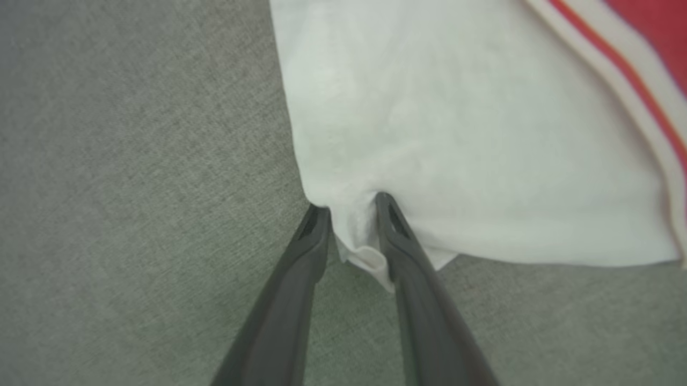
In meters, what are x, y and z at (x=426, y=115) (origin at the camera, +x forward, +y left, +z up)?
(0.091, -0.029, 0.024)

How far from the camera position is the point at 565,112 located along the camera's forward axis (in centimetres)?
8.7

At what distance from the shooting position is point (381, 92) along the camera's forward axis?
0.090 meters

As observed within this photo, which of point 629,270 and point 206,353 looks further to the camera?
point 206,353

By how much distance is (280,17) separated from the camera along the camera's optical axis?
3.41 inches

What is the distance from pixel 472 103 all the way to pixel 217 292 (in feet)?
0.388

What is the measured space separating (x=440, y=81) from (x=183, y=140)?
95 mm

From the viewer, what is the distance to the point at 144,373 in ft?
0.374

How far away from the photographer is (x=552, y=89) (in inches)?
3.41

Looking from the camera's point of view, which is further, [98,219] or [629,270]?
[98,219]

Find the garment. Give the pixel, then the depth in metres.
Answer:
(456, 134), 0.091 metres

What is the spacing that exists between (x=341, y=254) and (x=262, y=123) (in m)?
0.055

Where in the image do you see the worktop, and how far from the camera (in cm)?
[134, 160], 10.0 cm

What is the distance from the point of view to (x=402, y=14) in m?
0.087

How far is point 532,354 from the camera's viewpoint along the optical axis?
95mm

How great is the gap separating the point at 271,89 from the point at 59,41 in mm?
98

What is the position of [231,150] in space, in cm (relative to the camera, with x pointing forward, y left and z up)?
(9.4, 4.0, 1.2)

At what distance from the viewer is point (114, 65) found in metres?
0.098
